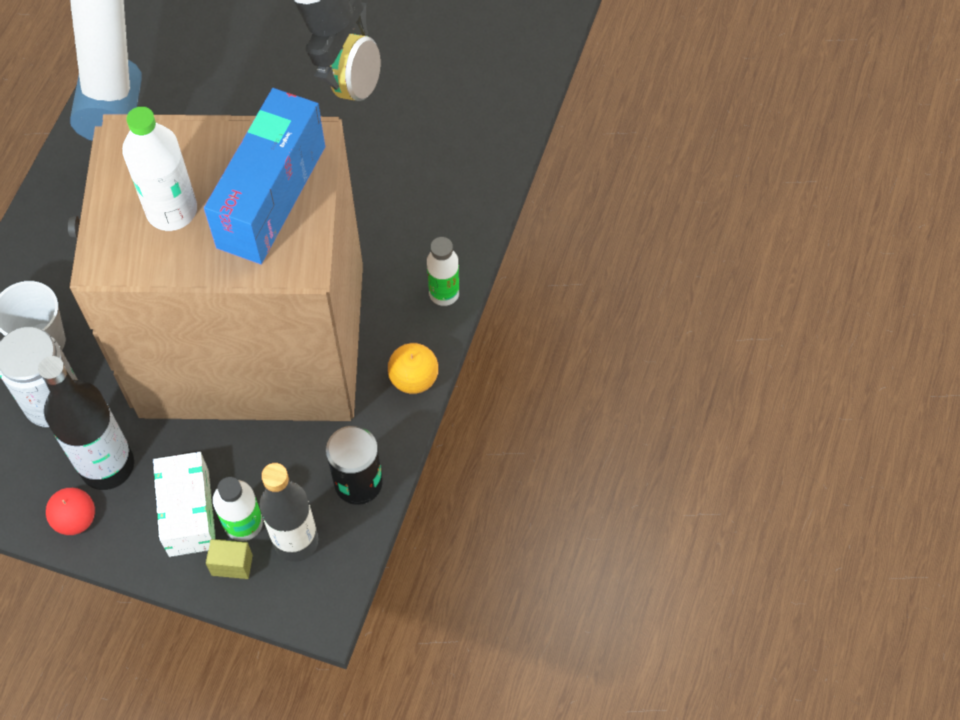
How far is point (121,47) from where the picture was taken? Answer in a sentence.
The z-distance from the camera to point (121,47) is 6.6 ft.
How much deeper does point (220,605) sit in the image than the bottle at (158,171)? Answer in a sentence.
From the viewpoint, point (220,605) is farther than the bottle at (158,171) by approximately 0.9 ft.
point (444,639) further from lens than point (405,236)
Yes
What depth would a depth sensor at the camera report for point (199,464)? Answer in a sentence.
Measured from the camera, point (199,464) is 6.7 ft away.
